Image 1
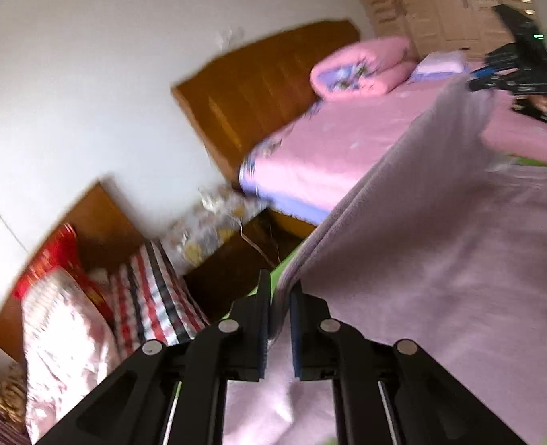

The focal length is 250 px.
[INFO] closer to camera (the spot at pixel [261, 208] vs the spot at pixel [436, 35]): The spot at pixel [261, 208]
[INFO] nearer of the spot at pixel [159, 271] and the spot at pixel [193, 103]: The spot at pixel [159, 271]
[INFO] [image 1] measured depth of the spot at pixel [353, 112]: 1.15 metres
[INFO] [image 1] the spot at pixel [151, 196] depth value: 1.32 metres
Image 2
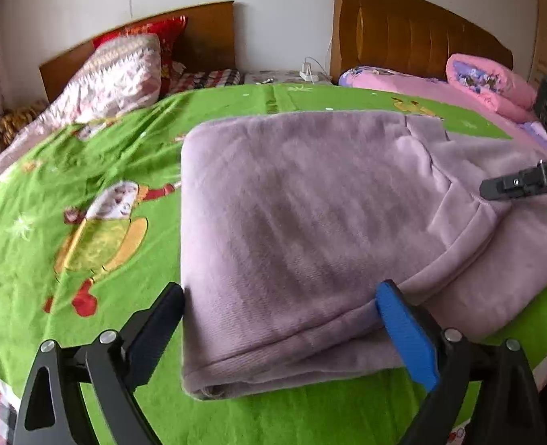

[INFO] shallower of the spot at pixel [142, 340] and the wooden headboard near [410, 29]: The spot at pixel [142, 340]
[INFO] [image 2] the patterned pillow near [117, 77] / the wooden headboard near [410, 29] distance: 1.70 metres
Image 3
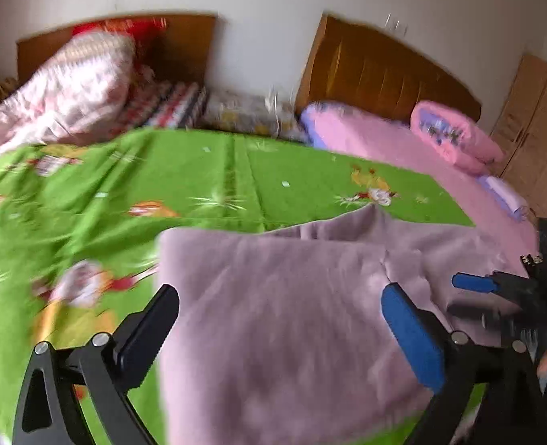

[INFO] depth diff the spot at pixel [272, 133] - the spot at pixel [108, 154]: 0.86 metres
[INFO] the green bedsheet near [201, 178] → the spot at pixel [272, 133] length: 0.92 metres
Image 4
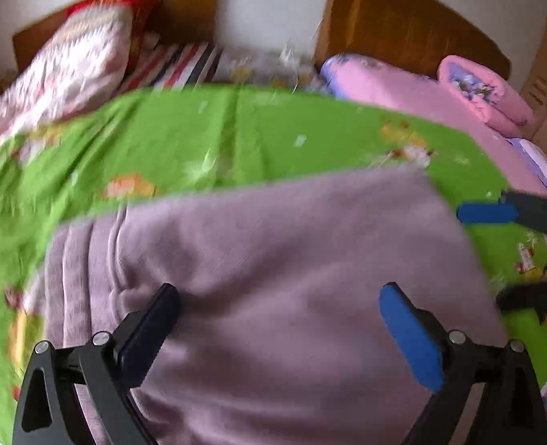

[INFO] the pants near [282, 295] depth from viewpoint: 0.13 metres
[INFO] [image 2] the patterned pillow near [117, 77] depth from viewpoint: 0.83 metres
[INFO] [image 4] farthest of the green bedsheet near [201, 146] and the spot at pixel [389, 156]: The spot at pixel [389, 156]
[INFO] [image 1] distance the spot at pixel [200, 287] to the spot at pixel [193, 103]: 0.99 metres
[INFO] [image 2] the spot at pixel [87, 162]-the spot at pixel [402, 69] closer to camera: The spot at pixel [87, 162]
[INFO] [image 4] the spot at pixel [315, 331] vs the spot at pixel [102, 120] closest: The spot at pixel [315, 331]
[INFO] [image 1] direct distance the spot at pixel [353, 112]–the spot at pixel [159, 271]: 1.22 metres
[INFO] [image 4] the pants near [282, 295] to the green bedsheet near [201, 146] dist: 0.21 metres
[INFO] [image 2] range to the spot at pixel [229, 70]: 1.29 metres
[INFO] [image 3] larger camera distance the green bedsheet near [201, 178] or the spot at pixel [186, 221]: The green bedsheet near [201, 178]
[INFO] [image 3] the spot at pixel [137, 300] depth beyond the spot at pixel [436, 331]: 0.14 metres
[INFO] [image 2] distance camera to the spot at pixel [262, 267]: 0.11 metres
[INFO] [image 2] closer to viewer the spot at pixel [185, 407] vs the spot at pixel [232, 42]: The spot at pixel [185, 407]
